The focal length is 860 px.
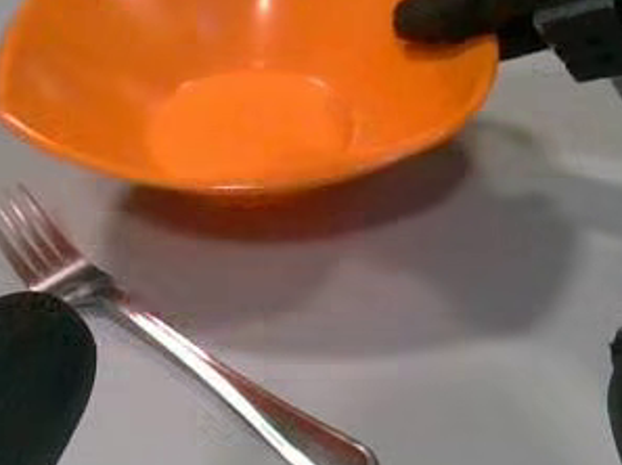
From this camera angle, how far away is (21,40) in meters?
0.331

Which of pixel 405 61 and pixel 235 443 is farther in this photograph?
pixel 405 61

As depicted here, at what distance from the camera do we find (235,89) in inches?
15.64

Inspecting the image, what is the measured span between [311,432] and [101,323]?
0.092 m

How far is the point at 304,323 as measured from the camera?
30.3 cm

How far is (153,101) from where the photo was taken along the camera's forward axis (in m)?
0.384

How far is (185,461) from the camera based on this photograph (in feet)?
0.829

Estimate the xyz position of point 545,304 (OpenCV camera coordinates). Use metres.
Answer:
(0.084, 0.026, 0.310)

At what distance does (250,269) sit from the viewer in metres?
0.328

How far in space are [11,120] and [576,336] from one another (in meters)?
0.206

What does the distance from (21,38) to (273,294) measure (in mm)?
141

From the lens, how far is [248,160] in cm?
35.6

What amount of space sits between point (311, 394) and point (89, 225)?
132 mm

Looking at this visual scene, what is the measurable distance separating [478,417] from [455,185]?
0.133 m

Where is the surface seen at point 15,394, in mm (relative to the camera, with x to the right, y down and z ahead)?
(-27, 15, 76)

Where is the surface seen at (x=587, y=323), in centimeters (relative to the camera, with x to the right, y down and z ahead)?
(9.7, 3.2, 30.2)

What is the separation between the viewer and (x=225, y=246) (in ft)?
1.112

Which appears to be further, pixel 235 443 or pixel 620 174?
pixel 620 174

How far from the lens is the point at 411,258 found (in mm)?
333

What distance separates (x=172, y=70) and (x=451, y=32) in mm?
135
